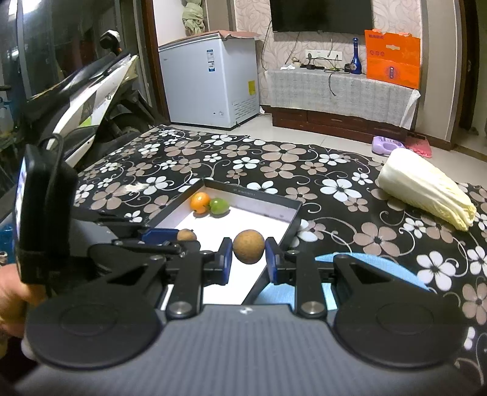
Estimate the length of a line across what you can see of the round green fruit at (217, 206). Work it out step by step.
True size ~ 3.2 cm
Edges: (208, 206), (229, 206)
Size in the image = 229 - 208 = 21 px
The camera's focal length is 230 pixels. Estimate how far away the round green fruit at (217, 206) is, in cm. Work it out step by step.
Depth = focal length * true size / size in the image = 230 * 3.2 / 21 = 35.0 cm
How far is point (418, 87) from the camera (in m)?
1.12
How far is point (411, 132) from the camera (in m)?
1.58
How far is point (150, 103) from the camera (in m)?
2.18
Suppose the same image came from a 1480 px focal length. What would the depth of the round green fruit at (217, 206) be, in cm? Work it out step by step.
Depth = focal length * true size / size in the image = 1480 * 3.2 / 21 = 225.5 cm
